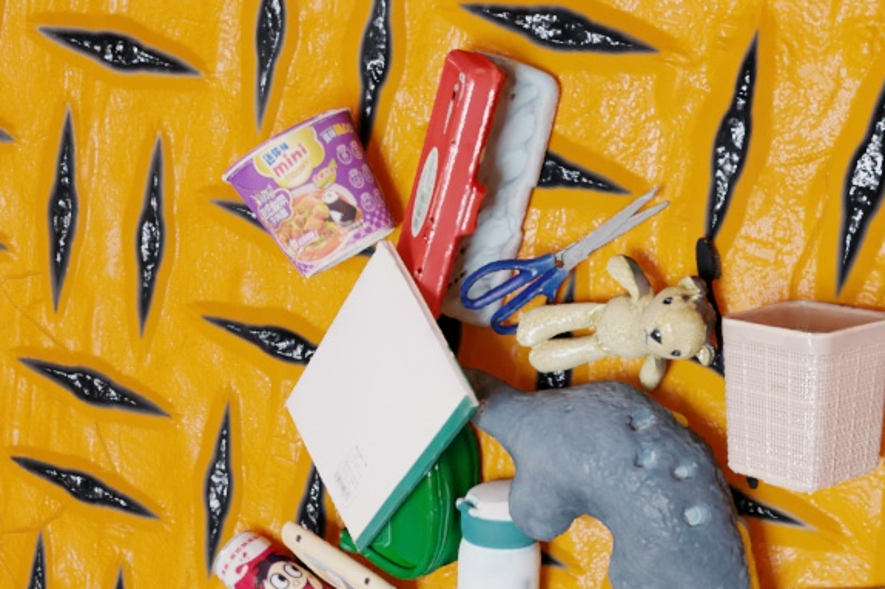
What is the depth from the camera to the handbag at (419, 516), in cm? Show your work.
Opposite edges: (476, 437), (371, 562)
Real size across the line of sight: about 13.2 cm
Size in pixels = sqrt((476 - 371)^2 + (562 - 437)^2) = 163 px
Focal length: about 1410 px
Depth = focal length * real size / size in pixels = 1410 * 13.2 / 163 = 114.2 cm
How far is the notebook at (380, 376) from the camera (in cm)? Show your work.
Opposite edges: (386, 241), (360, 548)
Real size across the line of sight: about 23.5 cm
Size in pixels = sqrt((386 - 360)^2 + (548 - 241)^2) = 308 px
Depth = focal length * real size / size in pixels = 1410 * 23.5 / 308 = 107.6 cm
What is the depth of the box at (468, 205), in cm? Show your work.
Opposite edges: (503, 56), (435, 312)
Real size across the line of sight: about 19.9 cm
Size in pixels = sqrt((503 - 435)^2 + (312 - 56)^2) = 265 px
Depth = focal length * real size / size in pixels = 1410 * 19.9 / 265 = 105.9 cm
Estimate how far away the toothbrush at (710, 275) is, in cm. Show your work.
Opposite edges: (706, 235), (751, 486)
Real size across the line of sight: about 18.6 cm
Size in pixels = sqrt((751 - 706)^2 + (486 - 235)^2) = 255 px
Depth = focal length * real size / size in pixels = 1410 * 18.6 / 255 = 102.8 cm
